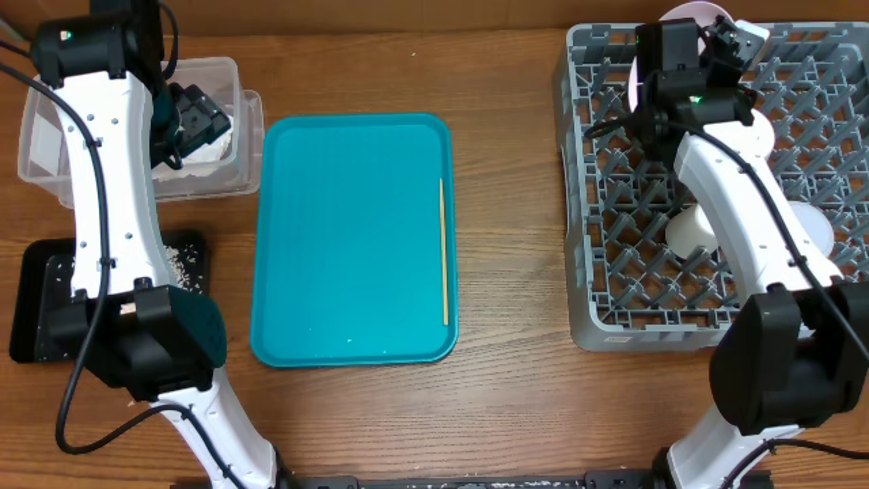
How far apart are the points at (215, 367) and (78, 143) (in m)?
0.207
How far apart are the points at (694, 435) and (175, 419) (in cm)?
50.4
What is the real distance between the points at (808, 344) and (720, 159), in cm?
16.6
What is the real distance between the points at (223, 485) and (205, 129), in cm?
37.8
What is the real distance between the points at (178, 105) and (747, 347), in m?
0.603
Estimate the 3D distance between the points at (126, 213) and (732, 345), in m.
0.476
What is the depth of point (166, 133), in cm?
63.2
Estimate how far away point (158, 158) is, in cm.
65.9
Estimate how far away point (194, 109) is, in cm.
68.1
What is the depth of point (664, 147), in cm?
60.1
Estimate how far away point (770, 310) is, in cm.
43.8
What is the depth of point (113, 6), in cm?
56.3
